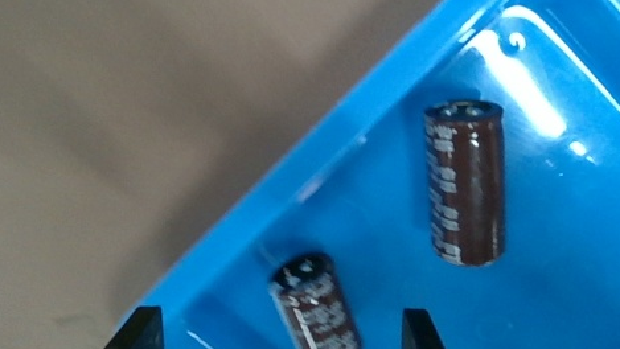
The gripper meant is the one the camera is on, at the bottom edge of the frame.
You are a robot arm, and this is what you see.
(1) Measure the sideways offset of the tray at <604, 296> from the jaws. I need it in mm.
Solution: 146 right
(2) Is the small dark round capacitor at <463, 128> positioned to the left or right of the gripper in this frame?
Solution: right
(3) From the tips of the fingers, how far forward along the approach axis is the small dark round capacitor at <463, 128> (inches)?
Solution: 1.0
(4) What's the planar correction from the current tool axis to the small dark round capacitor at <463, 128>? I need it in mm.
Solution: 64 right / 68 up
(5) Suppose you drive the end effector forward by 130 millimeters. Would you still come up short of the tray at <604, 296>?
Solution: Nope.
